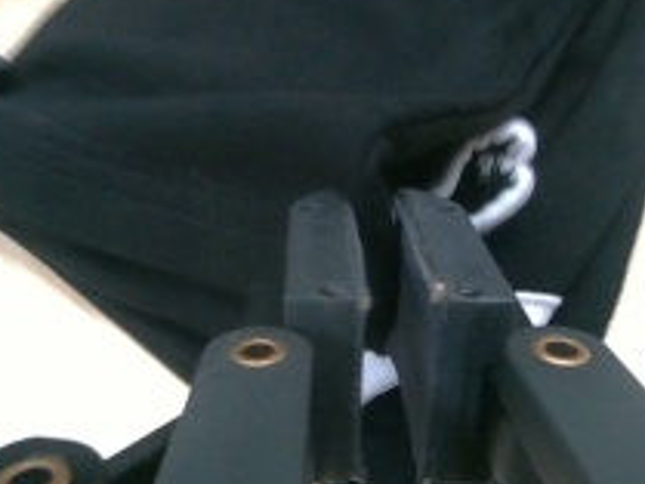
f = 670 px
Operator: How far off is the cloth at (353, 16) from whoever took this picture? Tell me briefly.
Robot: 0.189 metres, roughly.
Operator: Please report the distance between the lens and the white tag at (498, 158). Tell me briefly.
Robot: About 0.163 metres.
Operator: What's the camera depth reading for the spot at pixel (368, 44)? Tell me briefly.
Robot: Estimated at 0.184 metres.
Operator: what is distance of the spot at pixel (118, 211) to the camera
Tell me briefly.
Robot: Approximately 0.172 metres.
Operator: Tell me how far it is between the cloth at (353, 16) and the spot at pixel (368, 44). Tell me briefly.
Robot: 0.012 metres or so.
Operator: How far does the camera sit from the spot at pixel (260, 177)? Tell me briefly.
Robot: About 0.164 metres.
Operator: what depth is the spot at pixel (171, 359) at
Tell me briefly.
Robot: Its depth is about 0.156 metres.
